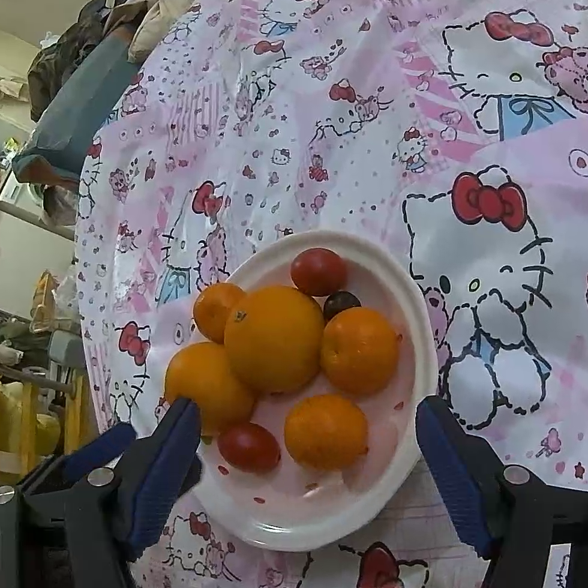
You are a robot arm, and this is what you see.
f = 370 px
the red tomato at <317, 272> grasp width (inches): 1.3
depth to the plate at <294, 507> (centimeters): 19.4
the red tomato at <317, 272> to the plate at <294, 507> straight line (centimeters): 13.9
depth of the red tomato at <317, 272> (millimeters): 215
